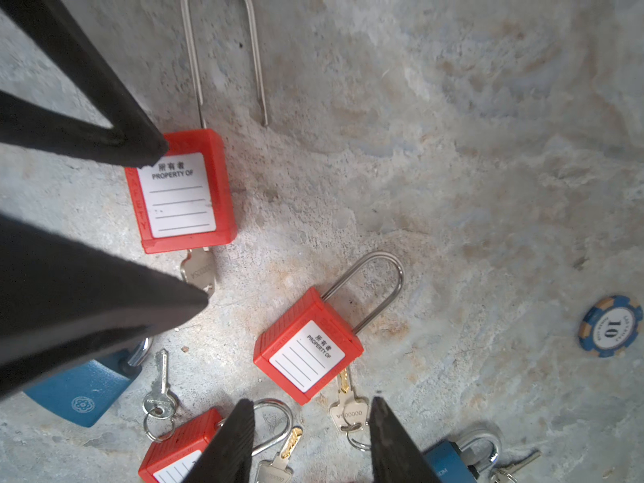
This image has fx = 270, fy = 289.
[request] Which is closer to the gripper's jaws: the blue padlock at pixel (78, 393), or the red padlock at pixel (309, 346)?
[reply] The red padlock is closer.
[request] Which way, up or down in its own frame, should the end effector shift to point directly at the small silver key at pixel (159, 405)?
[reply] Move the gripper down.
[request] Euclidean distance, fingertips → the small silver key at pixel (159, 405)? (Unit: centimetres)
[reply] About 11.1 cm.
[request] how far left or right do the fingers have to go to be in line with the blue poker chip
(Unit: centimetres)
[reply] Best guess: 19.7 cm to the right.
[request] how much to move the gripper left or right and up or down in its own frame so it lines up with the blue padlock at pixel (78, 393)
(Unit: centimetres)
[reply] Move the gripper 11.4 cm to the left and 3.1 cm down.
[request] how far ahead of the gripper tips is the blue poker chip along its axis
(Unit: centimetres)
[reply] 7.4 cm forward.
